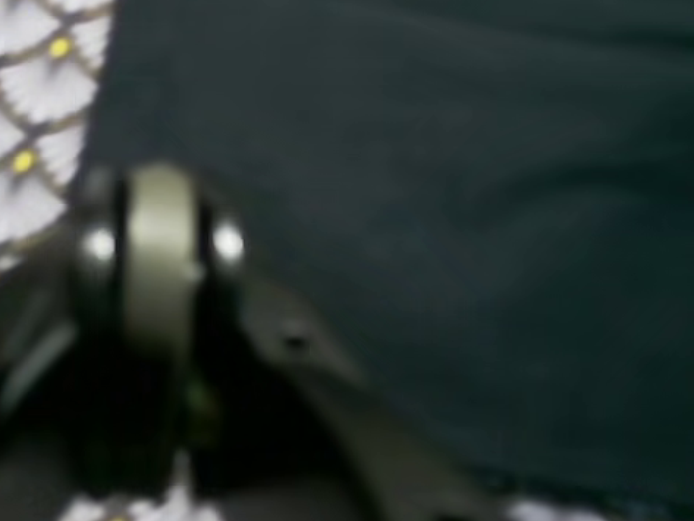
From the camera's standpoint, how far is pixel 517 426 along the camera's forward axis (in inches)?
9.39

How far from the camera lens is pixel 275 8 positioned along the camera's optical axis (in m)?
0.258

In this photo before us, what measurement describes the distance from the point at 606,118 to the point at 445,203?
5.8 cm

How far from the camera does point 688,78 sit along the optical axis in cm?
27.9

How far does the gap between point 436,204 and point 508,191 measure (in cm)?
2.2

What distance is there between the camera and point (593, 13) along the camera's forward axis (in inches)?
10.97

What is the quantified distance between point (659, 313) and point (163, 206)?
19.4 cm

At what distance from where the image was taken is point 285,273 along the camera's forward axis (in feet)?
0.774

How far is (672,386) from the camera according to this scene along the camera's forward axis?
25.3cm

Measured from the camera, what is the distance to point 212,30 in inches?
9.89

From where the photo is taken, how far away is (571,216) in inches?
10.24

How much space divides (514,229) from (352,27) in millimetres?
80

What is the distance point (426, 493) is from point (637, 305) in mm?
201

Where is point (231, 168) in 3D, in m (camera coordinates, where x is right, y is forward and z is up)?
(-0.036, 0.241, 0.028)

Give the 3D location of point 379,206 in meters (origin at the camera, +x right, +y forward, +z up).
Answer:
(0.008, 0.248, 0.016)

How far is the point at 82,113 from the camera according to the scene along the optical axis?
0.776 feet

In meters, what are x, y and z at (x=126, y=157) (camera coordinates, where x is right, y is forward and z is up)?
(-0.067, 0.234, 0.031)
